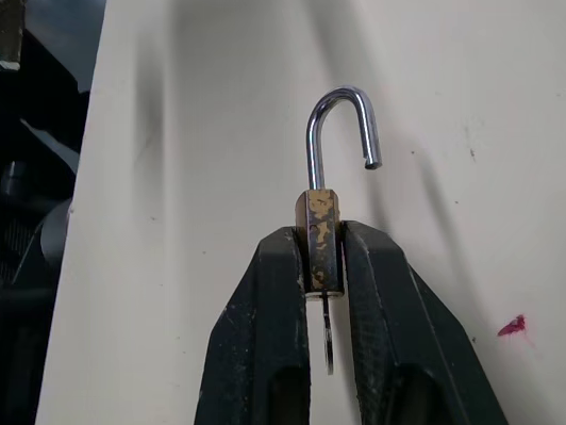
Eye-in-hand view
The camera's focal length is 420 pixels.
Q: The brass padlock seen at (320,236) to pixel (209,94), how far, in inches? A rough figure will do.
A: 5 in
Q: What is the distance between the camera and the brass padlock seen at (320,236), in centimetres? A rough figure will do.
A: 9 cm
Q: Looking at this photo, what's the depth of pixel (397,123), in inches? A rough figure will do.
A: 5 in
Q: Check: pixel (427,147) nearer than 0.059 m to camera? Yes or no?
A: no
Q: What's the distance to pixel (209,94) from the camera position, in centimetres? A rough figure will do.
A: 18 cm
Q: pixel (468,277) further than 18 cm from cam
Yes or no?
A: no
